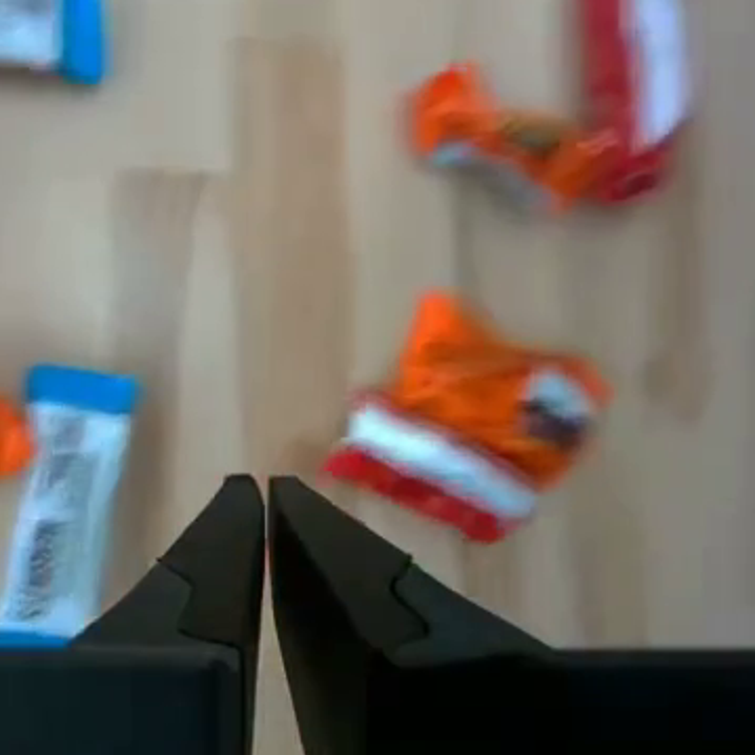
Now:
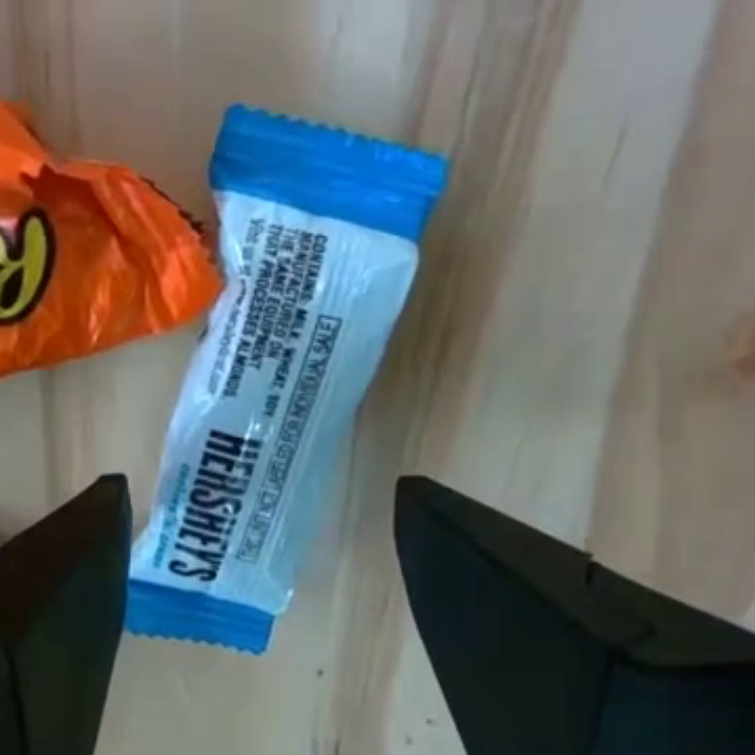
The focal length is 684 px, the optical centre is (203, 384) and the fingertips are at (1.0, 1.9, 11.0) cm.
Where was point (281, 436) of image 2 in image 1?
[76, 517]
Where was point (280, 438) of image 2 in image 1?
[76, 518]
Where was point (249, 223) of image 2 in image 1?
[46, 417]
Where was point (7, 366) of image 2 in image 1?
out of view
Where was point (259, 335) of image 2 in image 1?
[57, 468]
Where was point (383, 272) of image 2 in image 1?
[114, 431]
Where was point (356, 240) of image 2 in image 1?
[99, 419]
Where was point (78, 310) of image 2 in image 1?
out of view
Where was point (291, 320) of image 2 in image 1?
[71, 459]
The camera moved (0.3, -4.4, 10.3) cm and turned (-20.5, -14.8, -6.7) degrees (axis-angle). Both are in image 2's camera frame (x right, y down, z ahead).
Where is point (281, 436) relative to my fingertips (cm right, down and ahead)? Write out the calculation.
Same point in image 1: (76, 517)
Lens distortion: small
Corrected for the turn = (76, 517) rotated by (20.5, 14.8, 6.7) degrees = (256, 263)
Disparity in y = 263 - 436 = -173 px
Pixels from centre = 263 - 384 = -121 px
Depth = (focal length * move down - pixels from centre * move ahead) / disparity = (684 * (-4.4) - (-121) * 10.3) / (-173) = (-3009.6 - (-1246.3)) / (-173) = -1763.3 / (-173) = 10.2 cm
Right of the camera = (x - centre x) * depth / focal length = (281 - 203) * 10.2 / 684 = 1.2 cm
Down from the camera = (y - centre y) * depth / focal length = (436 - 384) * 10.2 / 684 = 0.8 cm
Offset = (right, down, depth) - fingertips = (1.2, 0.8, 10.2) - (1.0, 1.9, 11.0) = (0.2, -1.1, -0.8) cm
Is that point where the fingertips would close? maybe
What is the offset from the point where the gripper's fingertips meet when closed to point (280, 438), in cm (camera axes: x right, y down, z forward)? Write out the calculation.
Same point in image 1: (76, 518)
Lens distortion: small
Corrected for the turn = (76, 518) rotated by (20.5, 14.8, 6.7) degrees = (256, 264)
Disparity in y = 264 - 438 = -174 px
Pixels from centre = 264 - 384 = -120 px
Depth = (focal length * move down - pixels from centre * move ahead) / disparity = (684 * (-4.4) - (-120) * 10.3) / (-174) = (-3009.6 - (-1236)) / (-174) = -1773.6 / (-174) = 10.2 cm
Right of the camera = (x - centre x) * depth / focal length = (280 - 203) * 10.2 / 684 = 1.1 cm
Down from the camera = (y - centre y) * depth / focal length = (438 - 384) * 10.2 / 684 = 0.8 cm
Offset = (right, down, depth) - fingertips = (1.1, 0.8, 10.2) - (1.0, 1.9, 11.0) = (0.1, -1.1, -0.8) cm
Is that point where the fingertips would close? maybe
